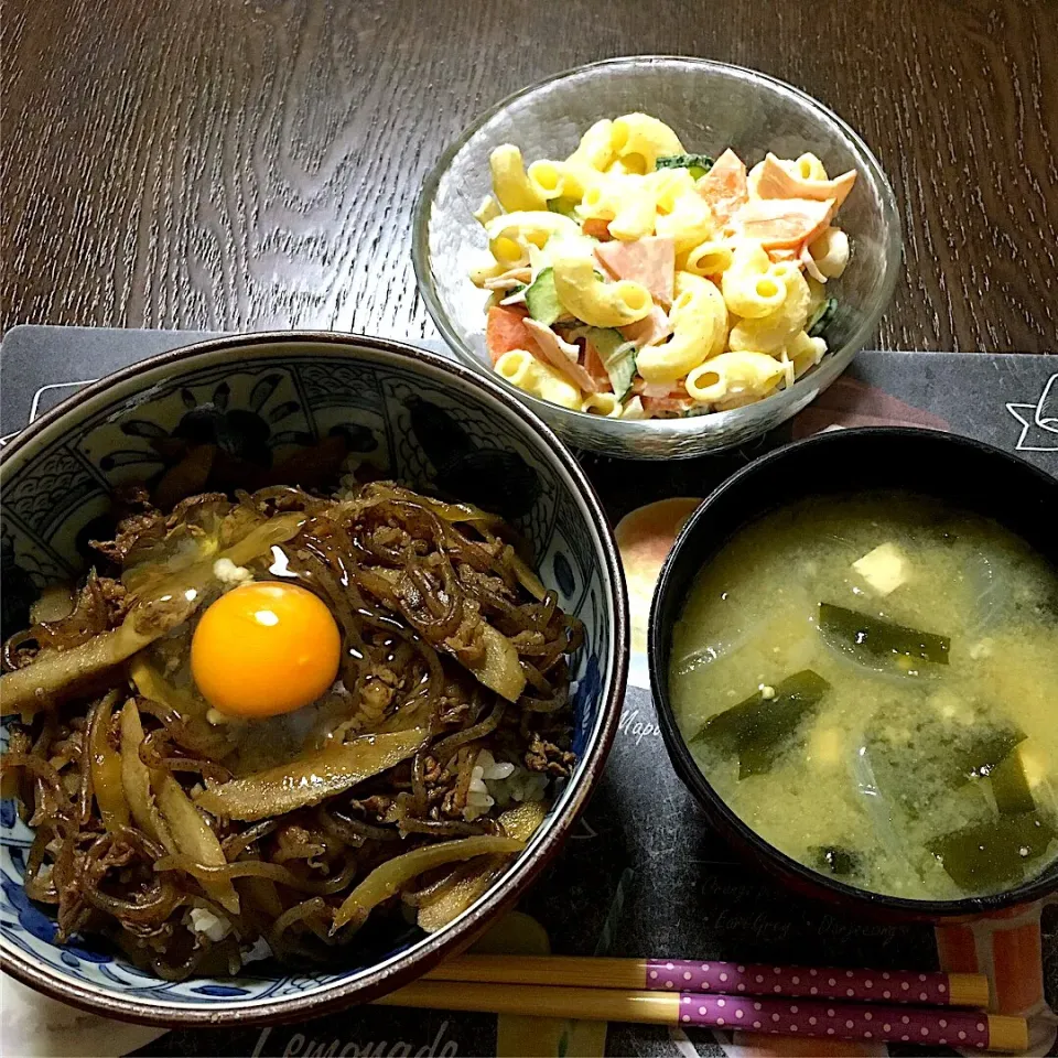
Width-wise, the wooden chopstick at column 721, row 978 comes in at 0.007 metres.
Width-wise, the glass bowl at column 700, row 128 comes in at 0.127 metres.
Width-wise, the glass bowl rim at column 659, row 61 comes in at 0.149 metres.
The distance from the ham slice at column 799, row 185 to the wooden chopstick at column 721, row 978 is 0.232 metres.
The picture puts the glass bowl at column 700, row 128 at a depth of 0.509 metres.
